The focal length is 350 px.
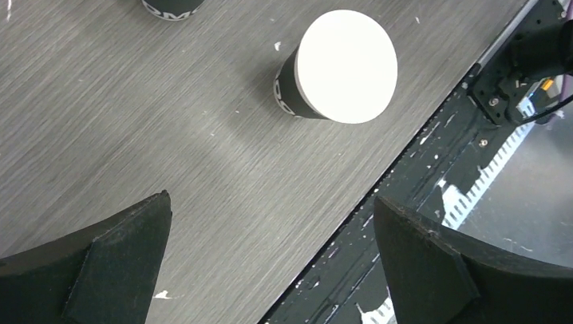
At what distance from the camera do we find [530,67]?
1.444 feet

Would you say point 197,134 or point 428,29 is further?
point 428,29

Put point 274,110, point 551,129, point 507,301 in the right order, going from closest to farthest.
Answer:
point 507,301, point 274,110, point 551,129

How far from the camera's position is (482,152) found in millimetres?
459

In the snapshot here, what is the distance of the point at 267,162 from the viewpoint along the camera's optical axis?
366 millimetres

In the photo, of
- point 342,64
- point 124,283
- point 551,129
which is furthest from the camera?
point 551,129

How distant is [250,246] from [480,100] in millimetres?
343

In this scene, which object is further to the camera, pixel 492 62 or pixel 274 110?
pixel 492 62

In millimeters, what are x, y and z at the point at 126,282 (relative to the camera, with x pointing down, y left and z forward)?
(37, 49, 104)

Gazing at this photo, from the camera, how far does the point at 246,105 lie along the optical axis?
356mm

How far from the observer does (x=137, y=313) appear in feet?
0.371

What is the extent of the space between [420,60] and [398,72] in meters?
0.036

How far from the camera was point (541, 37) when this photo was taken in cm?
42.3

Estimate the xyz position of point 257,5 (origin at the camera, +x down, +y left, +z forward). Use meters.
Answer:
(-0.163, 0.030, 0.355)

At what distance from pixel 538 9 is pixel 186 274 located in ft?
1.844

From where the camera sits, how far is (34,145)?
0.967ft

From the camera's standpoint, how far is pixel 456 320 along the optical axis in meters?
0.083

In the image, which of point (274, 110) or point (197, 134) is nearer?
point (197, 134)

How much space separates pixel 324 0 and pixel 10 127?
13.00 inches

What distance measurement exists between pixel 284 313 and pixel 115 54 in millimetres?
316

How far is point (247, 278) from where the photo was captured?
1.196ft

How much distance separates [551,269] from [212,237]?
31.3 centimetres

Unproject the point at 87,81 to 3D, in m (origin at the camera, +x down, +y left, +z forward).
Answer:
(-0.073, 0.181, 0.306)
